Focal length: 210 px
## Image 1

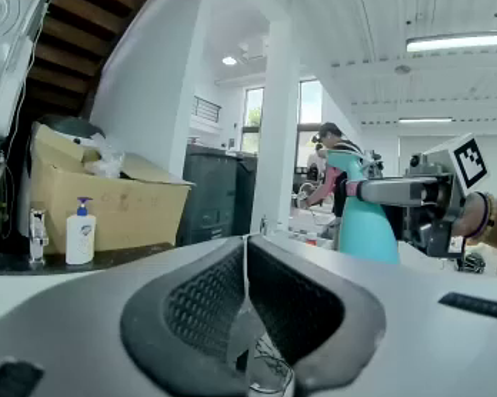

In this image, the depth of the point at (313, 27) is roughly 197 cm.
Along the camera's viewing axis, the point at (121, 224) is 72 cm out.
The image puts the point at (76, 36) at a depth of 119 cm.
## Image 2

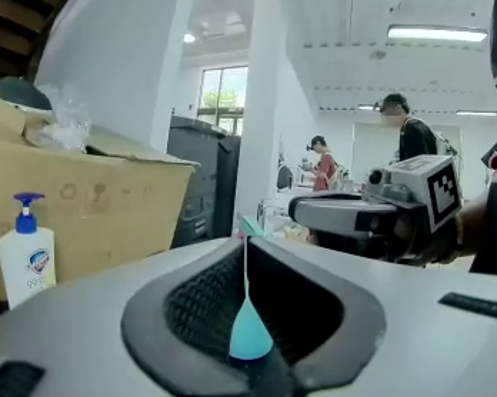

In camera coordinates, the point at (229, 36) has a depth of 242 cm.
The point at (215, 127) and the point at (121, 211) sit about 100 cm from each other.
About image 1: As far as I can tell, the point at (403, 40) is 183 cm from the camera.
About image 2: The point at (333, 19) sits 196 cm from the camera.
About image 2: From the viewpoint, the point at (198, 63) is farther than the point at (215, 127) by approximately 174 cm.
